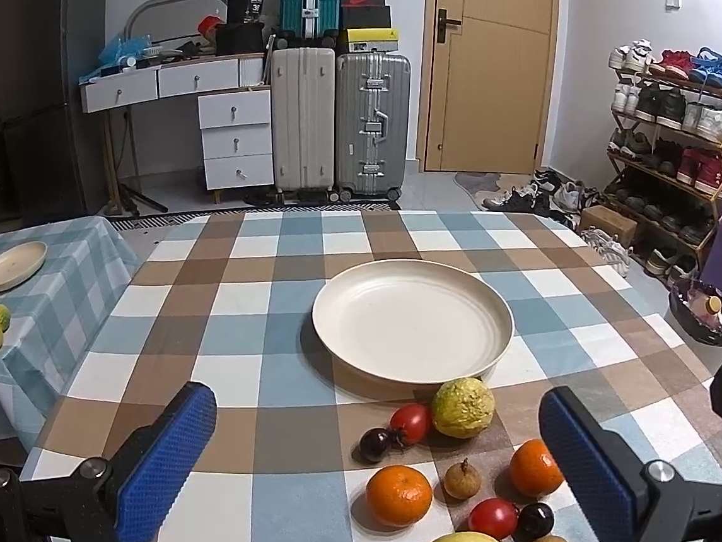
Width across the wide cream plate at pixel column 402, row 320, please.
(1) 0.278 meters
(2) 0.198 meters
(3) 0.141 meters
2
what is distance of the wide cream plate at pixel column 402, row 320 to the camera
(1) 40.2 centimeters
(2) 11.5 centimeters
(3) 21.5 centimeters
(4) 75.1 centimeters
1
